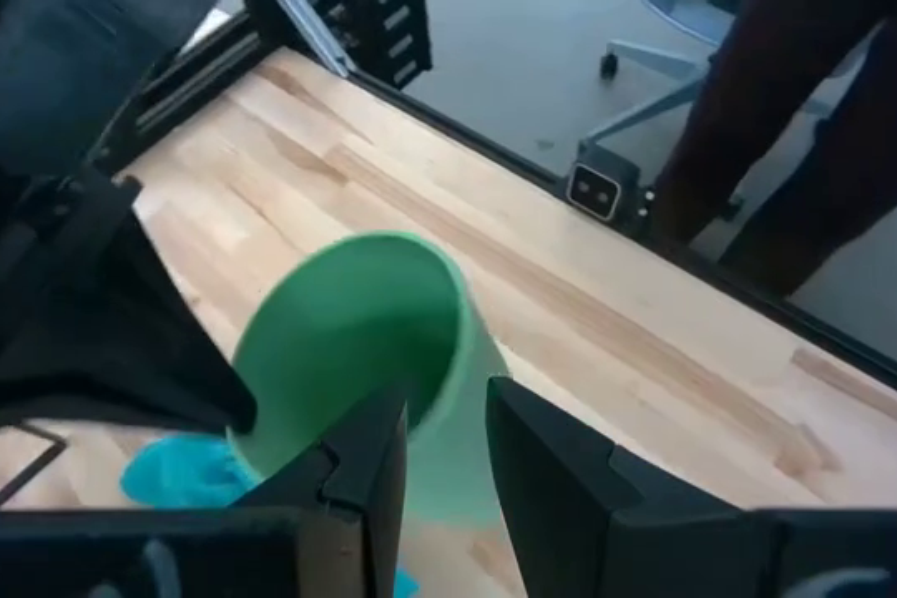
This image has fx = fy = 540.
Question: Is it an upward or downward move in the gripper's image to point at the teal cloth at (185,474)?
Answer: down

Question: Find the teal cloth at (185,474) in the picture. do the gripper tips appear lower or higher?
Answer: higher

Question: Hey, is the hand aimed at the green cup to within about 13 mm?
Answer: no

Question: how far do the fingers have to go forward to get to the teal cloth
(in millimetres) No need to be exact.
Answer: ~212 mm

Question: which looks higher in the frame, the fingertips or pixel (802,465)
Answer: the fingertips

